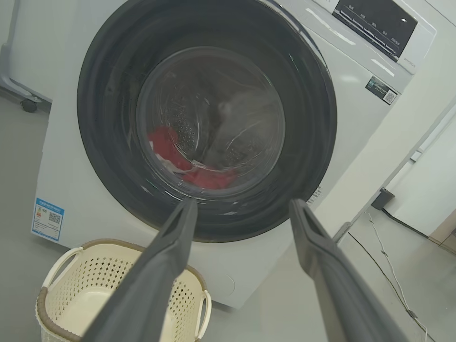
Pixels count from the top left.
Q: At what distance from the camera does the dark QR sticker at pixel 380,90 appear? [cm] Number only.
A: 41.1
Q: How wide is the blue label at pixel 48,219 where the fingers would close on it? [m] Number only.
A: 0.064
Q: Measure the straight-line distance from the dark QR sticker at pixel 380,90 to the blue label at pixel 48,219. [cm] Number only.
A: 71.7
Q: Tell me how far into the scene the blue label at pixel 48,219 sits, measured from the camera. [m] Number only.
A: 0.496
